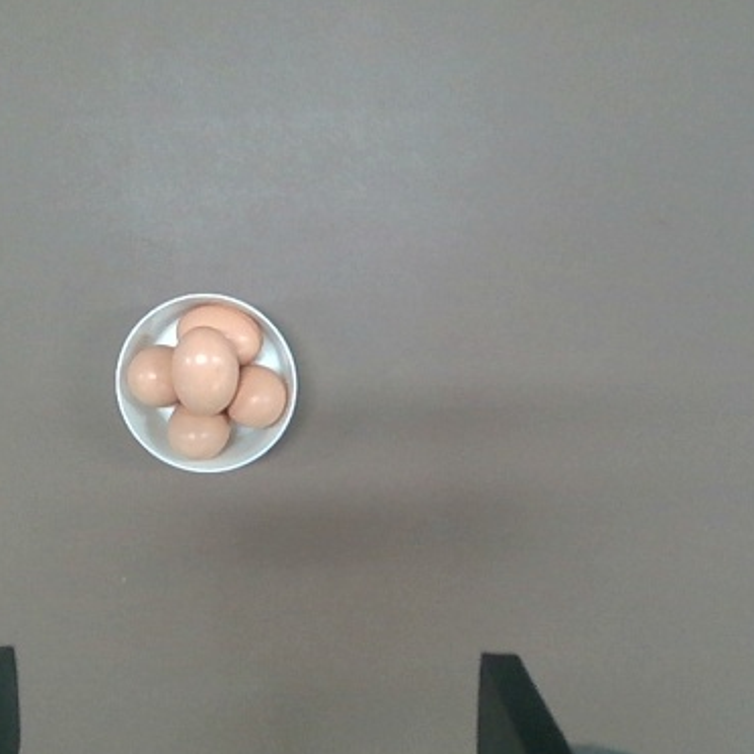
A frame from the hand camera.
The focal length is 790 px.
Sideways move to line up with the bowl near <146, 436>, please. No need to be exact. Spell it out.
Left ninety-four millimetres
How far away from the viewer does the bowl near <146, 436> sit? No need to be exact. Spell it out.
Five hundred thirty-one millimetres
